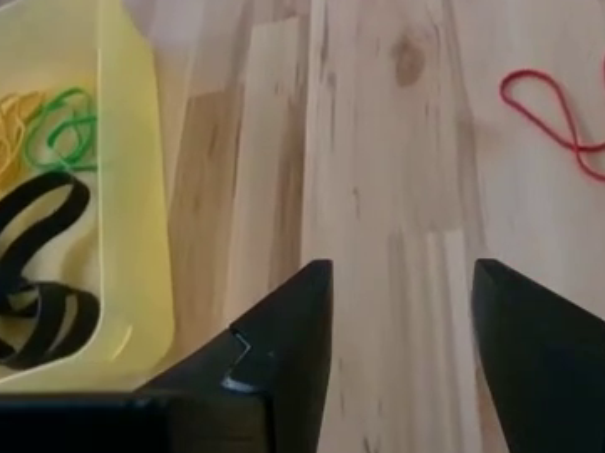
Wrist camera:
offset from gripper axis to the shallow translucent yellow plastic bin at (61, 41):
left 22.8 centimeters, up 2.7 centimeters
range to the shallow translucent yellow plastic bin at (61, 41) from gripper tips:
38.0 centimeters
